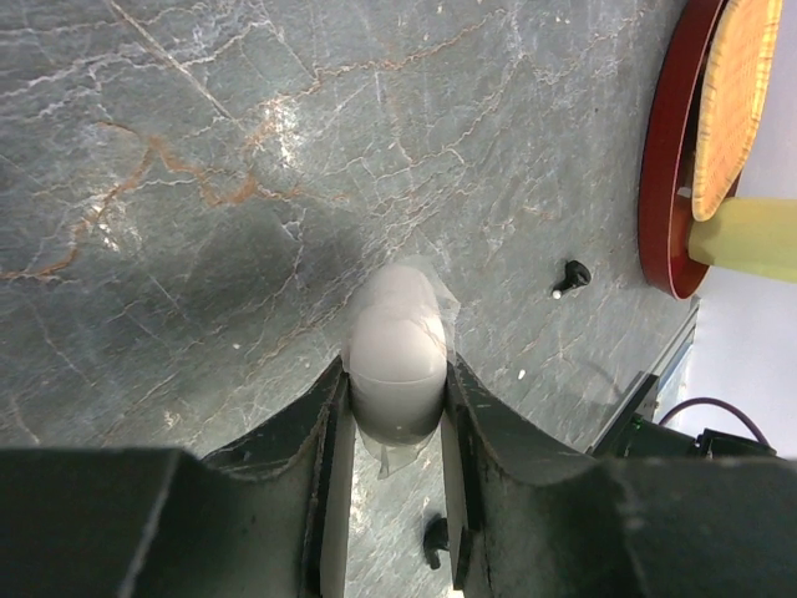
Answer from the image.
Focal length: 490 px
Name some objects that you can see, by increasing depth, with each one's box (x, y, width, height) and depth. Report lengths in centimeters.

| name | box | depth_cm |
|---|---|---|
| small black plastic part | [423, 515, 27, 54] | 25.6 |
| small black plastic part | [554, 260, 38, 34] | 31.1 |
| red round tray | [639, 0, 87, 299] | 37.9 |
| yellow plastic cup | [689, 197, 108, 86] | 48.1 |

